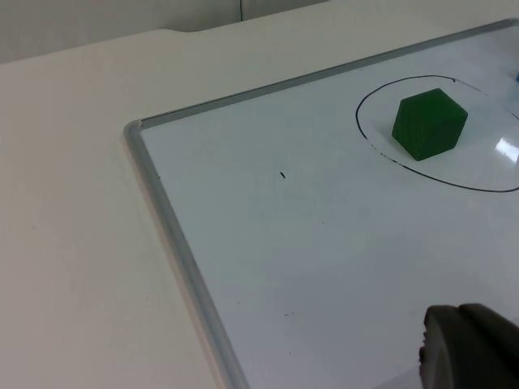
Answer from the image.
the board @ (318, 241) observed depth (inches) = 18.4
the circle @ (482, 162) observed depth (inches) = 21.1
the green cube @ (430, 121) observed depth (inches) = 19.8
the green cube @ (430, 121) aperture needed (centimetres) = 7.9
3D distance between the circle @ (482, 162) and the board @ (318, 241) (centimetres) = 21.1
